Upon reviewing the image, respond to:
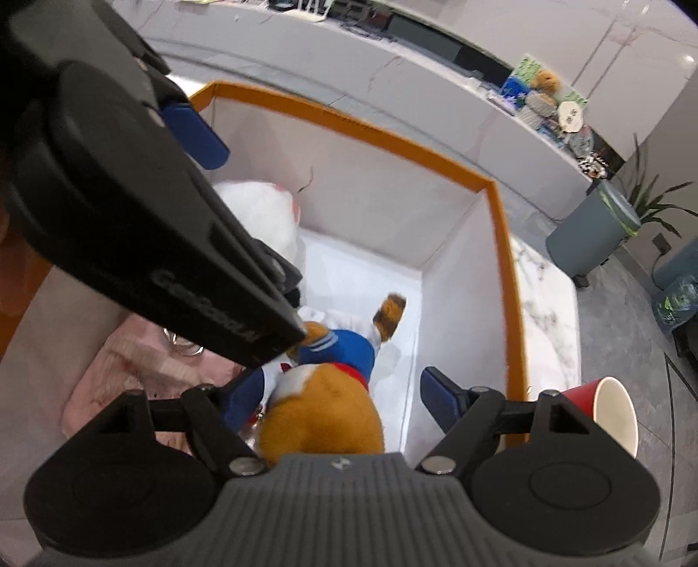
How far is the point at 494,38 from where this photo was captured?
1.03 meters

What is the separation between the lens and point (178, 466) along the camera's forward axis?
5.1 cm

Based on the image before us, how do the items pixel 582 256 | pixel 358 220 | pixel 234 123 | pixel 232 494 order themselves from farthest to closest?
pixel 582 256 > pixel 358 220 > pixel 234 123 > pixel 232 494

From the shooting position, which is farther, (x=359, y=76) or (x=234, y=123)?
(x=359, y=76)

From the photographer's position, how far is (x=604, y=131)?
1.08 metres

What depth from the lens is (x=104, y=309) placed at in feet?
0.47

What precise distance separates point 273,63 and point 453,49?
0.89 m

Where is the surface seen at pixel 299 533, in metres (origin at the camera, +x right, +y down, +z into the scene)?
(-0.007, 0.035, 0.039)

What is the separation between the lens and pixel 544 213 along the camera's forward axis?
1343 mm

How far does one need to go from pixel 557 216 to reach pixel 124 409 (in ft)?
5.57

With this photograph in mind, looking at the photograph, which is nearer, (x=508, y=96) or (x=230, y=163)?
(x=230, y=163)

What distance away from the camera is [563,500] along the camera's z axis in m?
0.04

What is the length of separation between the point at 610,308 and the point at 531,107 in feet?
3.25

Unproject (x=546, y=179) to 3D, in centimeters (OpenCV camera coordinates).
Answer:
(91.3, -52.4, 122.2)

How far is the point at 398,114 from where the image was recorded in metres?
1.31

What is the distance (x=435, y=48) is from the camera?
1227 mm

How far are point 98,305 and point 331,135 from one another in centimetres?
17.9
